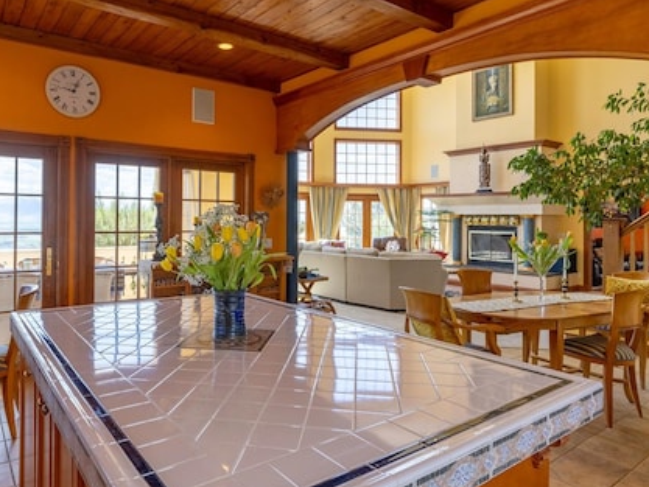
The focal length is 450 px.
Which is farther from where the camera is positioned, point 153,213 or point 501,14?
point 153,213

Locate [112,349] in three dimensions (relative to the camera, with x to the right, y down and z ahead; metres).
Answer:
(-0.69, 0.34, 1.42)

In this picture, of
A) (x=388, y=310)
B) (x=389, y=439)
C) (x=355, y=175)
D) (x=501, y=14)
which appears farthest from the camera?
(x=355, y=175)

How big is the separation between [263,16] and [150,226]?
7.36ft

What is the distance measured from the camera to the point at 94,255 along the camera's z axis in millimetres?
3925

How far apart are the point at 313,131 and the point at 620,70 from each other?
265 inches

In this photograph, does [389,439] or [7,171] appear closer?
[389,439]

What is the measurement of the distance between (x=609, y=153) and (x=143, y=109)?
13.1 feet

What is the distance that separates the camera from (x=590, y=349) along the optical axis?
327 cm

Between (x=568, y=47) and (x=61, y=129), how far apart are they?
379 cm

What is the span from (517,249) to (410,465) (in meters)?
3.08

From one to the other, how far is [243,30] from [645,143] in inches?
124

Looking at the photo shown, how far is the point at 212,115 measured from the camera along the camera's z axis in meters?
4.51

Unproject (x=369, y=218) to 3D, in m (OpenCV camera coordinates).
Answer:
(1.13, -0.68, 11.96)

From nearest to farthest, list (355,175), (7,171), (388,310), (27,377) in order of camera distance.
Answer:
(27,377) < (7,171) < (388,310) < (355,175)

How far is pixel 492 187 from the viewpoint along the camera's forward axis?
30.9ft

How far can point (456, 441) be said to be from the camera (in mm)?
909

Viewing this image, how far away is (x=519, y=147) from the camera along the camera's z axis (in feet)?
29.8

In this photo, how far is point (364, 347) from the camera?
1.56 metres

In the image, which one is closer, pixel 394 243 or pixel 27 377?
pixel 27 377

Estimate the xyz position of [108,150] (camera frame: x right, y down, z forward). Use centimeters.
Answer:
(-199, -86, 392)

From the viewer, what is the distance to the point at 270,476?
0.75 meters

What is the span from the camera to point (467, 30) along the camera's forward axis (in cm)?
309
